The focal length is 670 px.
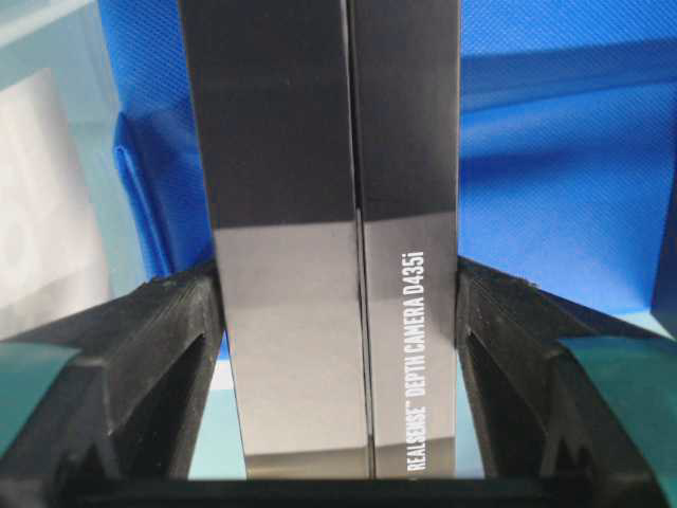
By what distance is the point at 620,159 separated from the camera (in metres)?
0.239

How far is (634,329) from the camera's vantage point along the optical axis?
11.1cm

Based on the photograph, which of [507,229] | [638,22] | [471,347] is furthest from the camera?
[507,229]

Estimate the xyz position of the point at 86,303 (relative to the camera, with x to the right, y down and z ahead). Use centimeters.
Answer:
(-6.1, 1.4, 17.1)

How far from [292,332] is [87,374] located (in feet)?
0.205

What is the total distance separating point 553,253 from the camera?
253 millimetres

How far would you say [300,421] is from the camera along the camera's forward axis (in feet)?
0.522

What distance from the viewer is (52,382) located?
9.2 cm

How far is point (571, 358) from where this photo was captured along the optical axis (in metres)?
0.101

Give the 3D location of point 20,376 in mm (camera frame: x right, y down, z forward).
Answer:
(-42, 18, 92)

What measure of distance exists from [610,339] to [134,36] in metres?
0.156

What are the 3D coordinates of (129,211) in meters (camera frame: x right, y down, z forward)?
(-0.066, -0.013, 0.225)

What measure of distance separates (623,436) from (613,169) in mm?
175

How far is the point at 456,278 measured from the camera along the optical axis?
0.150 m

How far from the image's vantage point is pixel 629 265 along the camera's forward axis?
258 millimetres

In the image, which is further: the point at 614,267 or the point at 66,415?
the point at 614,267

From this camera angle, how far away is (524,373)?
0.118 metres

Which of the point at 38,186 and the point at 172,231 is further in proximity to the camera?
the point at 172,231

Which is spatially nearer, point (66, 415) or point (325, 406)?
point (66, 415)

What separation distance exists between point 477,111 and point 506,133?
0.54 inches

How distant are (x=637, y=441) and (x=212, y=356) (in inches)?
3.69

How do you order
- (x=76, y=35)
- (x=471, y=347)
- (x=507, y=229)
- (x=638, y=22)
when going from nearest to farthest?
(x=471, y=347) → (x=76, y=35) → (x=638, y=22) → (x=507, y=229)

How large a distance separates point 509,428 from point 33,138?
0.119 metres
